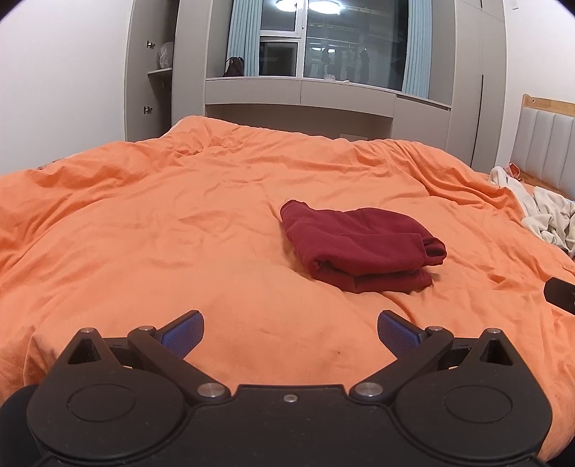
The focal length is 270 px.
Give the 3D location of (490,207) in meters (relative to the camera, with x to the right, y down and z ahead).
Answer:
(0.742, -0.148, 0.788)

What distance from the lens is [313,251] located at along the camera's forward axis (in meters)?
0.326

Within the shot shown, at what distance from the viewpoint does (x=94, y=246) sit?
321mm

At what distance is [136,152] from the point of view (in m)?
0.749

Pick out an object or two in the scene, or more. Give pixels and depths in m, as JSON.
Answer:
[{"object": "dark red garment", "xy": [359, 244], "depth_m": 0.363}, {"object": "orange bedcover", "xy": [180, 234], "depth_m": 0.479}]

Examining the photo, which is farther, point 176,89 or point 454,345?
point 176,89

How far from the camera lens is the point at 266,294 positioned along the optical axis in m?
0.237

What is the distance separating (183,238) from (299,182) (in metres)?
0.464

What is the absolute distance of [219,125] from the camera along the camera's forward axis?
1228 mm

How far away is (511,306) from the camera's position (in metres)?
0.287

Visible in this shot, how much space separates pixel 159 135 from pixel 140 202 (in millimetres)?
1894

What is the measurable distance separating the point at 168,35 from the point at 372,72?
6.526 ft

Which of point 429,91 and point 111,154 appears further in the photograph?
point 429,91

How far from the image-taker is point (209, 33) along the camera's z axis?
145.1 cm

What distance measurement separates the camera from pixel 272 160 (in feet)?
3.327

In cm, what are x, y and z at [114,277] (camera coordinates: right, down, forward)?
(-17.3, 3.0, 22.4)

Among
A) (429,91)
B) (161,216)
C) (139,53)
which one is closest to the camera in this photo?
(161,216)

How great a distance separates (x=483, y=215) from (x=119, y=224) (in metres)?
0.979
